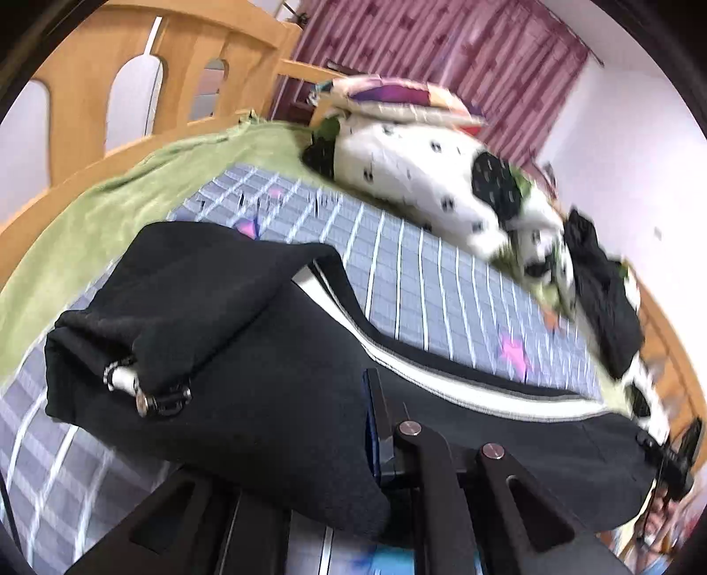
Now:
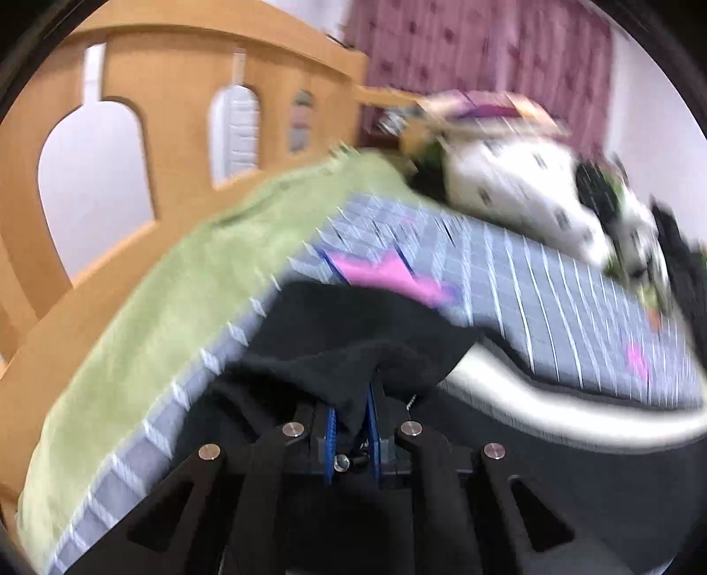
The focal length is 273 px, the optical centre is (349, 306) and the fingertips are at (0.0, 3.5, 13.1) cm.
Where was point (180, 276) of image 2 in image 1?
[60, 241]
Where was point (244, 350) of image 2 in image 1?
[89, 304]
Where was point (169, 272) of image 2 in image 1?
[52, 237]
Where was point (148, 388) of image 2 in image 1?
[22, 342]
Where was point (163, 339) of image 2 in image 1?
[38, 299]
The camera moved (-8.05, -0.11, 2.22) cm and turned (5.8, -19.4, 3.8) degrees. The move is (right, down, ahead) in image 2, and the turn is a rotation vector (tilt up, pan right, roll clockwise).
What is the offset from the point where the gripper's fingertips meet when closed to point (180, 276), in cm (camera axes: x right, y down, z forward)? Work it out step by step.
Match in image 1: (60, 241)
Lens distortion: too large to triangulate
Depth ~ 25.8 cm
Right of the camera ~ -18.7 cm
Down from the camera ~ -3.4 cm
Offset = (right, down, depth) - fingertips = (-18.7, -3.4, 25.8) - (0.0, 3.5, 13.1) = (-18.7, -6.9, 12.7) cm
Would closing now pinch that exact spot? no
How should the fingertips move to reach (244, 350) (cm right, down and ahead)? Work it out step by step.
Match in image 1: (89, 304)
Lens distortion: too large to triangulate
Depth ~ 19.4 cm
Right of the camera ~ -7.9 cm
Down from the camera ~ 3.3 cm
Offset = (right, down, depth) - fingertips = (-7.9, 3.3, 19.4) - (0.0, 3.5, 13.1) = (-7.9, -0.2, 6.3) cm
Would closing now pinch that exact spot? no
